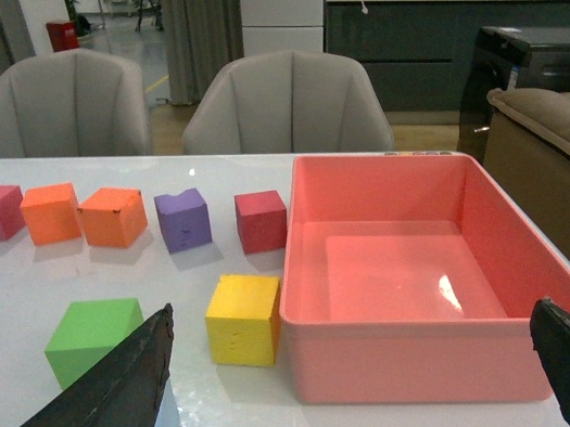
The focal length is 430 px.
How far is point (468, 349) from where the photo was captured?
0.331 meters

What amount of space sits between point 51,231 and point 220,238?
23.7cm

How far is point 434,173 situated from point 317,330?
0.366 metres

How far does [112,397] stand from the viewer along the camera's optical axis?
0.242 feet

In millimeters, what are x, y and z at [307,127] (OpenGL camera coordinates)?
(57, 215, -1082)

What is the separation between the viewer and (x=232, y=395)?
39.2 centimetres

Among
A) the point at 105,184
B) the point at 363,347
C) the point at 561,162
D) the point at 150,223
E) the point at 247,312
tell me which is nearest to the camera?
the point at 363,347

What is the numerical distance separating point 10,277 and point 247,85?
0.682m

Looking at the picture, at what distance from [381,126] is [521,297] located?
0.635 meters

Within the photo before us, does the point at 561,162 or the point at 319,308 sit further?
the point at 561,162

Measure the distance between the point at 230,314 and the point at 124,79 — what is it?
84.1 centimetres

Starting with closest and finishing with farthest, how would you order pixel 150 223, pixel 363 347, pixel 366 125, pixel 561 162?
pixel 363 347
pixel 150 223
pixel 366 125
pixel 561 162

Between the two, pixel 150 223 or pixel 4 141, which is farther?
pixel 4 141

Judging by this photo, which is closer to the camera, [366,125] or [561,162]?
[366,125]

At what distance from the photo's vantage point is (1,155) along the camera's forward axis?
3.582ft

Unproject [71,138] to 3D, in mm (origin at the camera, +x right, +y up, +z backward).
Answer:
(-546, 193, -1118)

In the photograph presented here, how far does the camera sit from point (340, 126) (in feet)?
3.479

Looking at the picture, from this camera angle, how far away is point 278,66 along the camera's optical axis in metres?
1.057

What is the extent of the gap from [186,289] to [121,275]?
94 mm

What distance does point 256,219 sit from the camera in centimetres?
55.7

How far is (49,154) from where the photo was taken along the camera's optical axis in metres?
1.125

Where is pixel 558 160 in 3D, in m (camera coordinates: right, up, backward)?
(0.839, 0.162, -1.290)

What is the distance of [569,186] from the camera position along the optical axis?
4.042 feet
